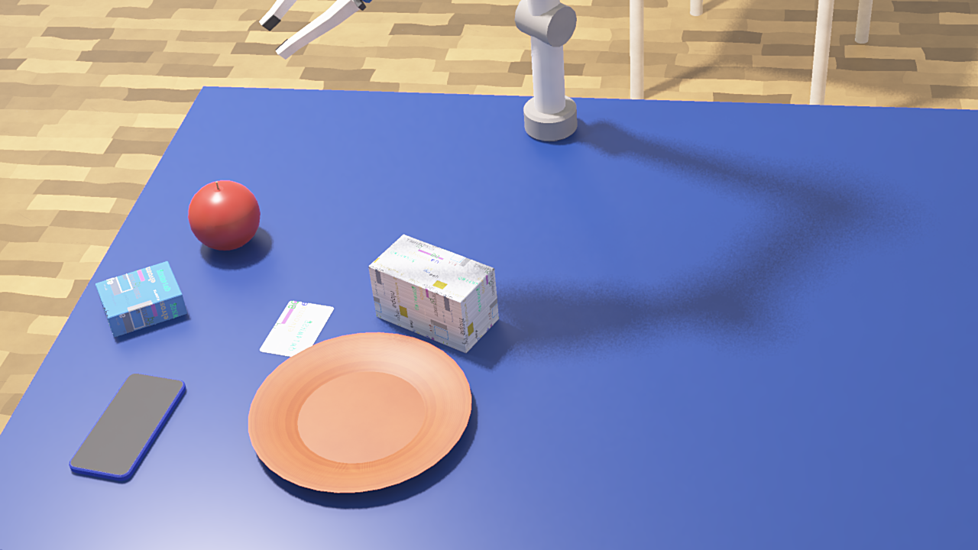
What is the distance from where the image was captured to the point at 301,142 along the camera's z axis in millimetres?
1857

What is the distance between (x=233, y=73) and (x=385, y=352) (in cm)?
182.2

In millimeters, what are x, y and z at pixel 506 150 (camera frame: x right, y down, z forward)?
(23, -158, 1810)

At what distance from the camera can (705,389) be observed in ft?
4.779

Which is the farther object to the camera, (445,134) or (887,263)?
(445,134)

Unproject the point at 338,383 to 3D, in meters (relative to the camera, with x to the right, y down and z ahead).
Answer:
(-0.158, 0.115, 1.494)

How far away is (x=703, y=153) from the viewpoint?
177.5 cm

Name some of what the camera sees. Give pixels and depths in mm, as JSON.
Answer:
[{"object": "phone", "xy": [127, 427], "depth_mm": 1460}, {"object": "box", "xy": [434, 292], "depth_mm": 1492}]

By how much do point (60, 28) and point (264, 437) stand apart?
7.444 ft

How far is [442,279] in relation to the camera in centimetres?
150.6

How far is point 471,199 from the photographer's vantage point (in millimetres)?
1735

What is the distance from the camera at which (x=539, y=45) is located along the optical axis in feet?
5.719

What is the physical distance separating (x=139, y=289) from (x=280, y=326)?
0.167 metres

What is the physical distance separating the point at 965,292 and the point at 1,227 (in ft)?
6.395

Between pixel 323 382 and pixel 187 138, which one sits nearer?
pixel 323 382

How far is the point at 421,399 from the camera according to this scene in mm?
1468

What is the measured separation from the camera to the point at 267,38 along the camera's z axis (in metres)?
3.306

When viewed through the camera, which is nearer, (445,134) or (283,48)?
(283,48)
